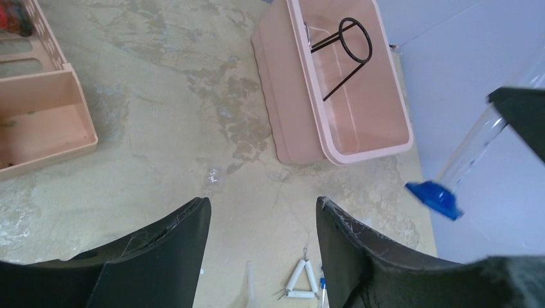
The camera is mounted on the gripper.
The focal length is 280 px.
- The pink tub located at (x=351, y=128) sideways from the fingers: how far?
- 15.7 cm right.
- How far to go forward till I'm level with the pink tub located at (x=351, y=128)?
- 33.4 cm.
